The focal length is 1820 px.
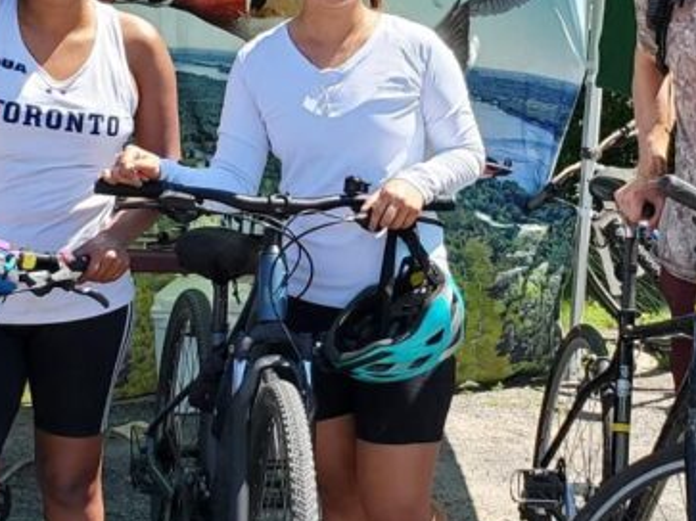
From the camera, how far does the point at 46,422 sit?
3608 millimetres

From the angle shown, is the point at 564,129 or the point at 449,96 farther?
the point at 564,129

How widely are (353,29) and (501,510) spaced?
215 cm

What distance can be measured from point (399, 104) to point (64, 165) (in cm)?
67

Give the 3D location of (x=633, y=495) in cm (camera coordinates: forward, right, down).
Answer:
(336, 53, 43)

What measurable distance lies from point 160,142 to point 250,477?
802 mm

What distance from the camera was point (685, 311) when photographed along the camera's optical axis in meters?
3.51

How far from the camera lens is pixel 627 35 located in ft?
20.7

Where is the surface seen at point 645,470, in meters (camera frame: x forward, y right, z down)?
(3.32, 0.54, 0.38)

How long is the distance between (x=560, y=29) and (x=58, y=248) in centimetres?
333

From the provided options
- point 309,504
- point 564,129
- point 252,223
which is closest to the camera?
point 309,504

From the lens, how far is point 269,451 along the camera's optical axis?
11.2ft

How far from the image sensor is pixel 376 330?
137 inches

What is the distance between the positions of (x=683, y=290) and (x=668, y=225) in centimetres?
13

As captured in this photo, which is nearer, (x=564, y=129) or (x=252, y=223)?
(x=252, y=223)

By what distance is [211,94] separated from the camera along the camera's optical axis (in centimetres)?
671

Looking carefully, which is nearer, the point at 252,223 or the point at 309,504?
the point at 309,504

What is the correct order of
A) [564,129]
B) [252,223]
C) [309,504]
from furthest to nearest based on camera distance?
[564,129] > [252,223] > [309,504]

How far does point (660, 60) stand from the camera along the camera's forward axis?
3641 mm

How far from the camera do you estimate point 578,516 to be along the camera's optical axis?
3.40 metres

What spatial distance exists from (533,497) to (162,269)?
1033mm

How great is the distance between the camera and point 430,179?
134 inches

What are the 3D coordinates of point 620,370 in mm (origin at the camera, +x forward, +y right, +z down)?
(3736, 562, 227)
